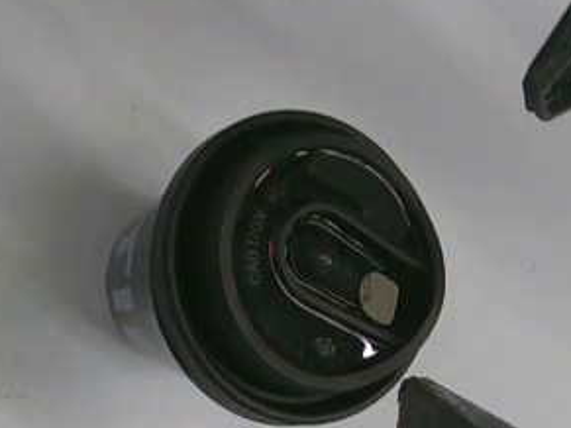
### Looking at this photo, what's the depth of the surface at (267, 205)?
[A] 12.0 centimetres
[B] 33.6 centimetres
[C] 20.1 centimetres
C

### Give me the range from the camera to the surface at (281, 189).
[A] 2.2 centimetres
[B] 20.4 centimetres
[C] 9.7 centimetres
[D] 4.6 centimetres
B

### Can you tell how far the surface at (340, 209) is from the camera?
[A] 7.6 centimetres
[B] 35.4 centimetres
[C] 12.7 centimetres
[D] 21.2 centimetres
D

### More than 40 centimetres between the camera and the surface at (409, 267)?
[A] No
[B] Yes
A

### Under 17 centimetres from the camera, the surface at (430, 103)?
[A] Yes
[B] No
B

